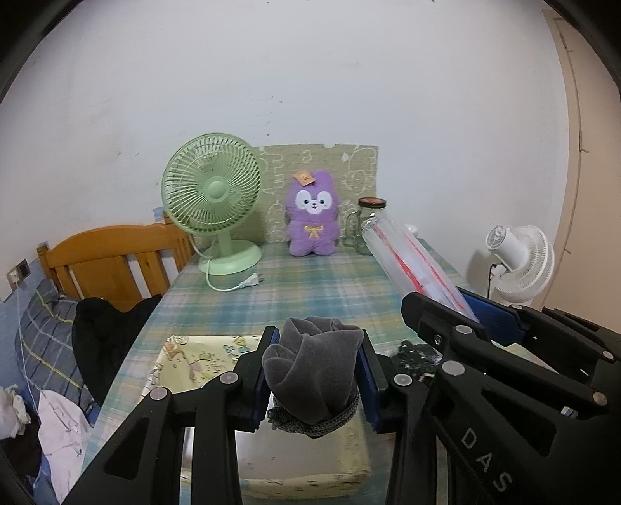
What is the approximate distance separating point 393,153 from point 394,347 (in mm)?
529

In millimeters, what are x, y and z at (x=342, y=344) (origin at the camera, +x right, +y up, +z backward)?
(11, -28, -89)

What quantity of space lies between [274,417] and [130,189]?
2.603 feet

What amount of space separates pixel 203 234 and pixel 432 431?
0.507 meters

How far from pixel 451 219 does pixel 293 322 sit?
797 millimetres

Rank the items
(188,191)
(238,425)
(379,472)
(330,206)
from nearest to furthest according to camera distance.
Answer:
1. (238,425)
2. (379,472)
3. (188,191)
4. (330,206)

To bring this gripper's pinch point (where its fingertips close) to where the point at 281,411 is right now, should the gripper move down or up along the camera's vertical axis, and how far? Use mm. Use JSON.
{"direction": "down", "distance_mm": 22}

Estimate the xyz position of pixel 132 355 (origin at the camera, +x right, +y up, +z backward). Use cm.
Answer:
(-31.3, -14.5, -30.7)

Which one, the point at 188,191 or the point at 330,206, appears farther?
the point at 330,206

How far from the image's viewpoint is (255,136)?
54.5 cm

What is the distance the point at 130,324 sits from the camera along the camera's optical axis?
67.2 centimetres

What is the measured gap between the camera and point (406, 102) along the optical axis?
51.5 cm

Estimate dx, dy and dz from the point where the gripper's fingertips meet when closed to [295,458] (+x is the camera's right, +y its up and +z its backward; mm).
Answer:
(-18, -160, -62)

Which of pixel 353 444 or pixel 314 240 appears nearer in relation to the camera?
pixel 353 444

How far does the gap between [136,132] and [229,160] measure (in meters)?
0.418

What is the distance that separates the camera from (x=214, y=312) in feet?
1.375

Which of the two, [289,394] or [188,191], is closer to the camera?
[289,394]

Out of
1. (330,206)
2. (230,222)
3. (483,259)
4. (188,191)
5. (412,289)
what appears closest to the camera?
(412,289)

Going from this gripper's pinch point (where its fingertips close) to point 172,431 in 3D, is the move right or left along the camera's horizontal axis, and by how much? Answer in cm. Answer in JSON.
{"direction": "left", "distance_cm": 4.3}

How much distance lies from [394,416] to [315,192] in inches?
22.48

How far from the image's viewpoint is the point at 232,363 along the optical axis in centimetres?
24.2

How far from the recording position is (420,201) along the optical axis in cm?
66.8

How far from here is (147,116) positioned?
0.456 meters

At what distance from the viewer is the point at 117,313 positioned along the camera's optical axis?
2.167 ft

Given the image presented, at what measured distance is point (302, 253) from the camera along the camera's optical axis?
0.606 m

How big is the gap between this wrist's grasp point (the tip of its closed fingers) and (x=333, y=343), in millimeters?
45

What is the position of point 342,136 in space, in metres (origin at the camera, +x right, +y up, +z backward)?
(0.080, 0.363, -0.564)
